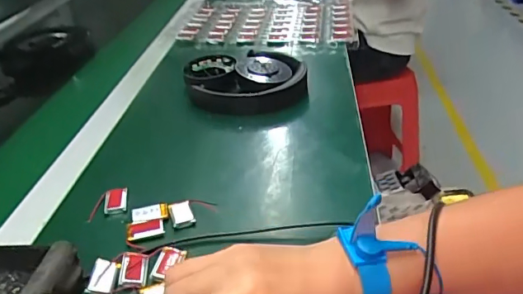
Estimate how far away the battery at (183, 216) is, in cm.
41.2
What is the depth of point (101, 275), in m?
0.346
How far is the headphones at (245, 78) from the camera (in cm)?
65.0
